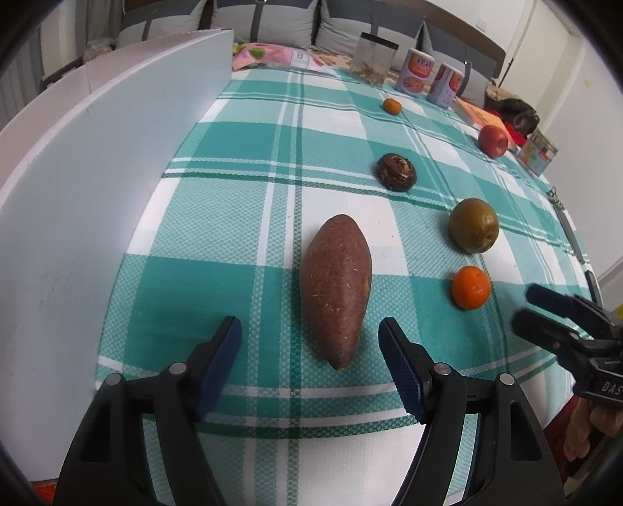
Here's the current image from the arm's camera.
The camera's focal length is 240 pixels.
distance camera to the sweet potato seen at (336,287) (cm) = 11.3
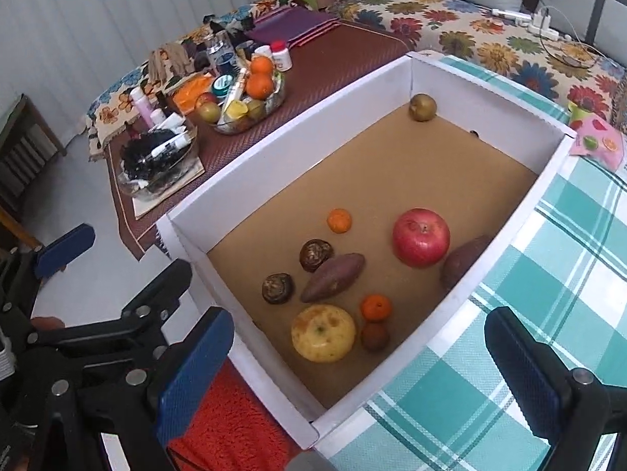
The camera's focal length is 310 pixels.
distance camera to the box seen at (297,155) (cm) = 44.9
